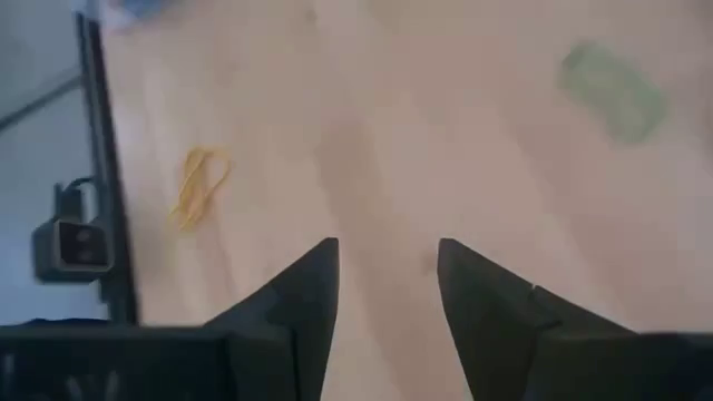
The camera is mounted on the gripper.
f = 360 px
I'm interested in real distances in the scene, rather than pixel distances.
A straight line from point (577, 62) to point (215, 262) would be 312 millimeters long.
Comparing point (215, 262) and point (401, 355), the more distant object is point (215, 262).
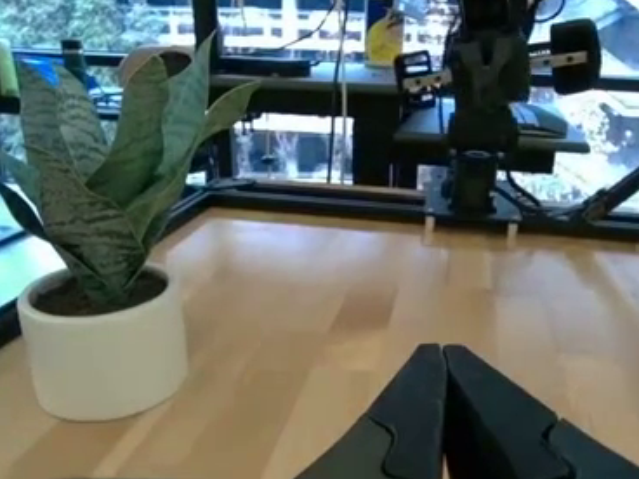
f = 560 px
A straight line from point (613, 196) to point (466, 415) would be 695 millimeters long.
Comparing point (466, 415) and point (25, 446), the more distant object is point (25, 446).
